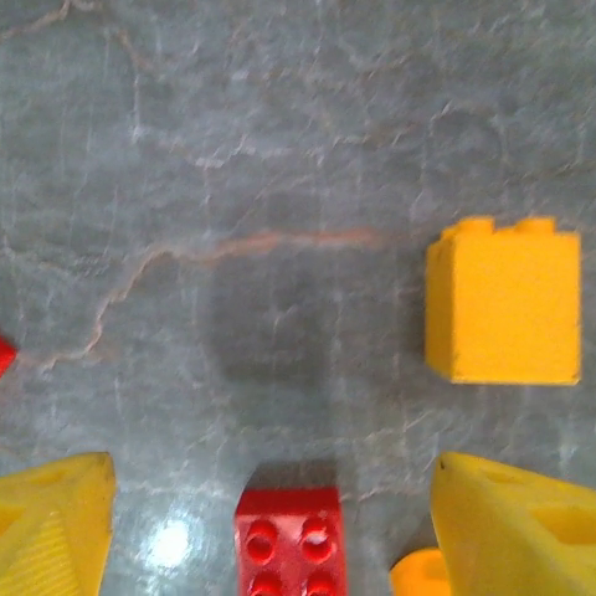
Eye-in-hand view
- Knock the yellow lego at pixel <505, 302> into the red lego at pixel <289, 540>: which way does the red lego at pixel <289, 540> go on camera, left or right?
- left
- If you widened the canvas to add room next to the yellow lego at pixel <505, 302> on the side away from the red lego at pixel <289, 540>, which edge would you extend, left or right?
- right
